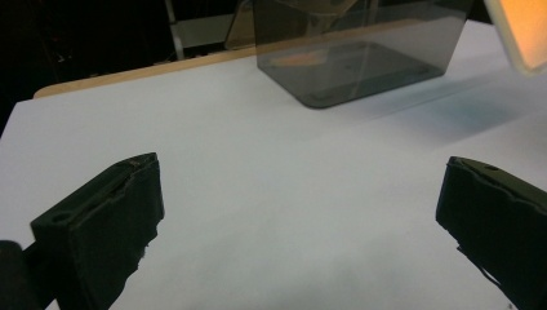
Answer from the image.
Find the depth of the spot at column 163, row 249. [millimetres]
The spot at column 163, row 249 sits about 183 mm away.
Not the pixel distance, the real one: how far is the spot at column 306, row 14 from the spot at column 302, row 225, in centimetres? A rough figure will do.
About 19 cm.
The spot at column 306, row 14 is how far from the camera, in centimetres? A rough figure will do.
I'd say 26 cm.
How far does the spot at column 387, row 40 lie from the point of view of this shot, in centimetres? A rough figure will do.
Looks like 30 cm.
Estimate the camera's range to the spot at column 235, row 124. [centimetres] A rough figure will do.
Roughly 30 cm from the viewpoint.
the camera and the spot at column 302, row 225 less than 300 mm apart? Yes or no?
yes
